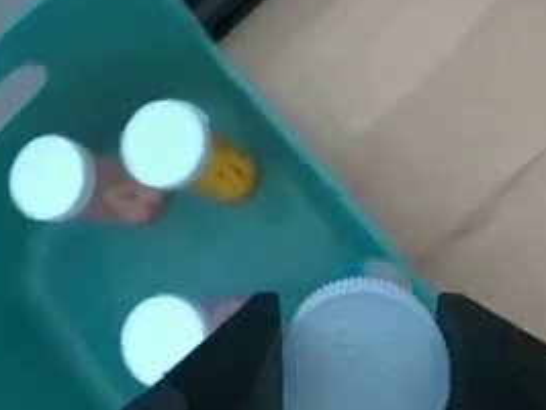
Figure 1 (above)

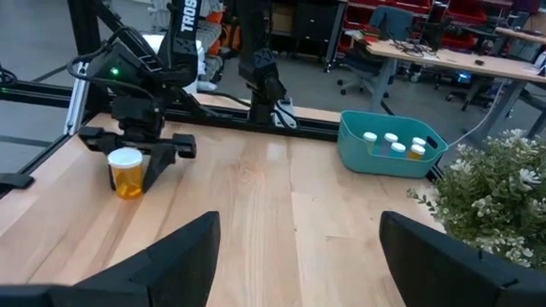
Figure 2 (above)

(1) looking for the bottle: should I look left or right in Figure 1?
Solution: Left.
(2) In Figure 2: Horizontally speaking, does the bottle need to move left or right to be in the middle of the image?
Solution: Left.
